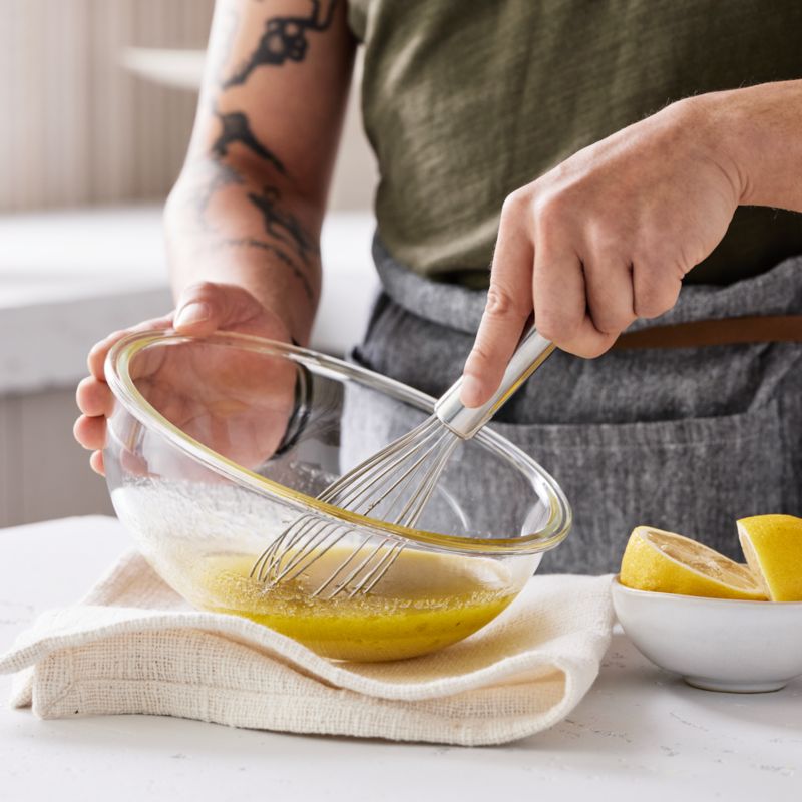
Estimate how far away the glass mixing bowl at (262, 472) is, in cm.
128.8
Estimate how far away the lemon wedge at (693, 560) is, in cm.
128.1
